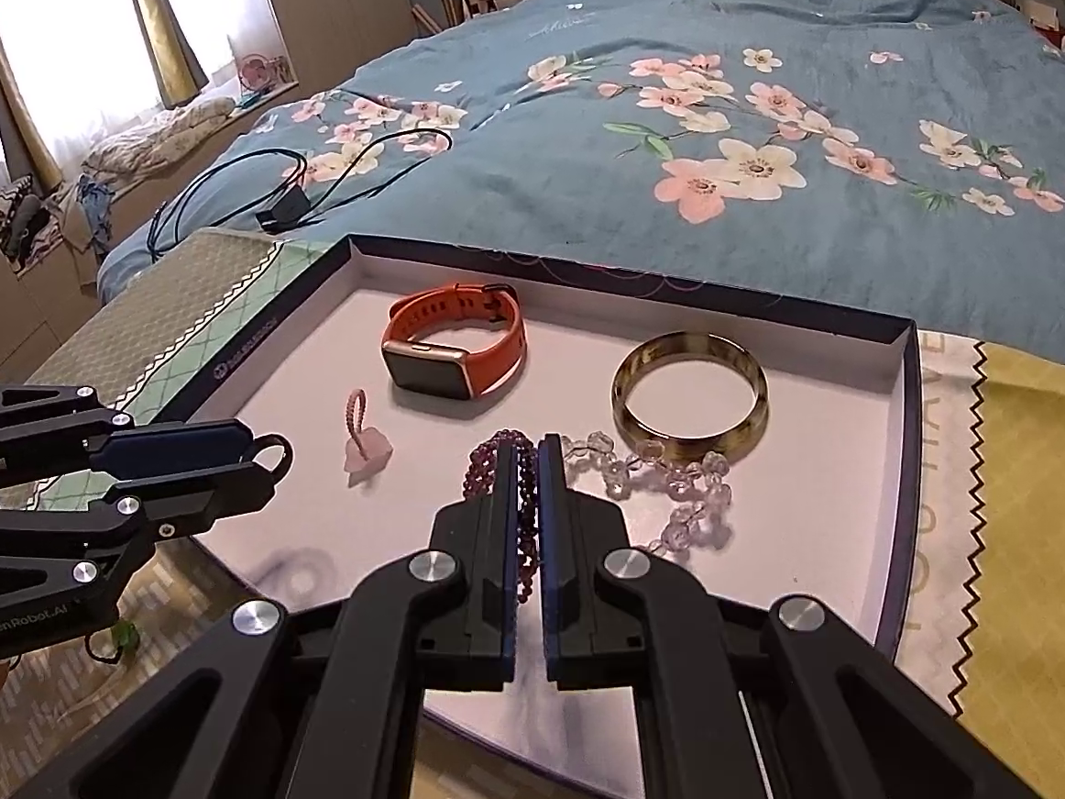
(1) Could a parallel gripper set to 10 centimetres close around the orange smartwatch? True or false?
Solution: True
(2) What is the true 3D distance from the orange smartwatch located at (429, 369) to the small charm located at (368, 451)?
Solution: 4.3 centimetres
(3) Give me the depth of the orange smartwatch.
Solution: 23.3 centimetres
